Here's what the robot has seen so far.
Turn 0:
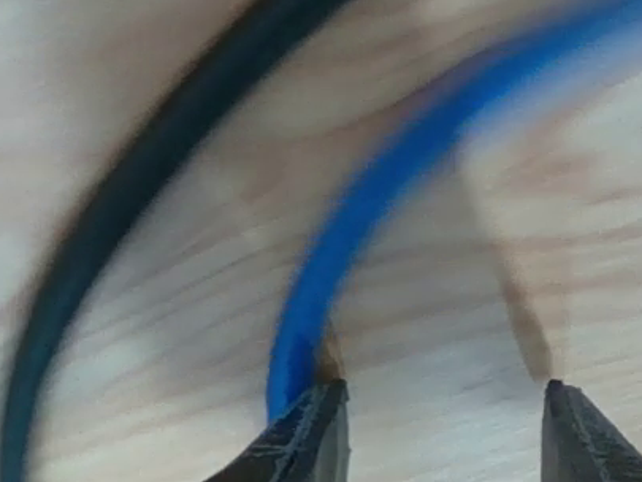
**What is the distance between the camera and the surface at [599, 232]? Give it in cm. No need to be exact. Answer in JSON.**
{"estimate_cm": 13}

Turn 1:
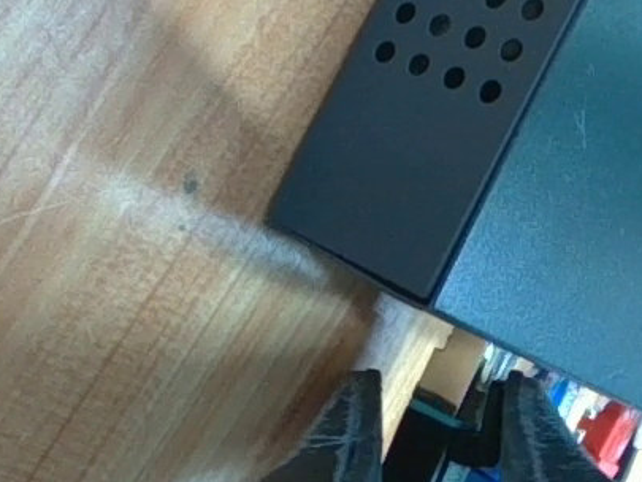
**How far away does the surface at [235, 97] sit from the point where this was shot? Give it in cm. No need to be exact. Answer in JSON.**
{"estimate_cm": 11}

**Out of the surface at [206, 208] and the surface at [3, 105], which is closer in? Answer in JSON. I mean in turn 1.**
{"estimate": "surface at [3, 105]"}

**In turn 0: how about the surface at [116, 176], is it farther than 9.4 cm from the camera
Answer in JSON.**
{"estimate": true}

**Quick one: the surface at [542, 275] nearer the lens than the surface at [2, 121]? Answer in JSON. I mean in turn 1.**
{"estimate": false}

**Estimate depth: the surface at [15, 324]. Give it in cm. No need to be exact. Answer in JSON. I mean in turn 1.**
{"estimate_cm": 10}

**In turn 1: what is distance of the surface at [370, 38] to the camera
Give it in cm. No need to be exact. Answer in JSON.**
{"estimate_cm": 12}

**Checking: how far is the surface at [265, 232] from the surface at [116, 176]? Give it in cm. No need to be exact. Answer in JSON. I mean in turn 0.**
{"estimate_cm": 2}

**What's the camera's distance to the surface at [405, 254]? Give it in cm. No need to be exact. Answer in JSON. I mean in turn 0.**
{"estimate_cm": 14}

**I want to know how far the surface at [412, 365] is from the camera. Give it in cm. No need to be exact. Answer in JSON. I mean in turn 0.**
{"estimate_cm": 15}

